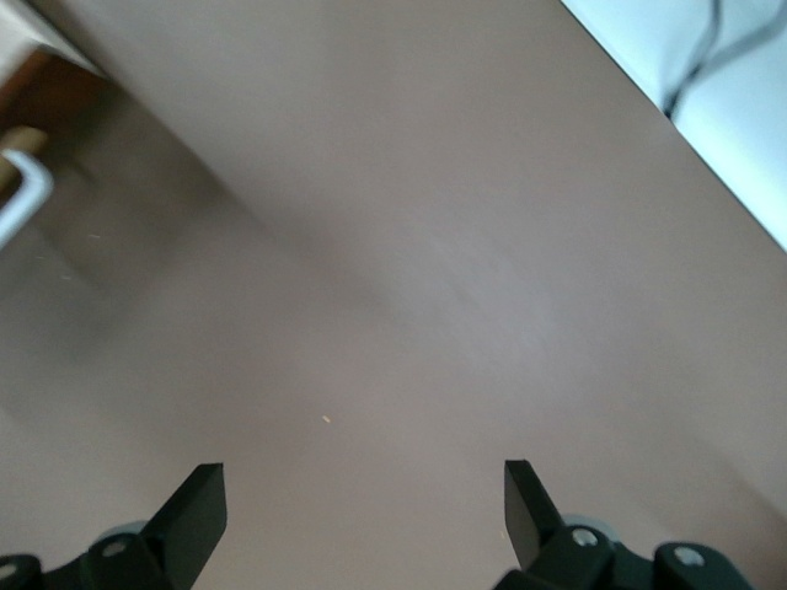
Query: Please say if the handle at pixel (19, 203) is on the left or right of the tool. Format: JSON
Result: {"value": "left"}
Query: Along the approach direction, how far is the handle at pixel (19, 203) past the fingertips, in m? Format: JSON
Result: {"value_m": 0.209}
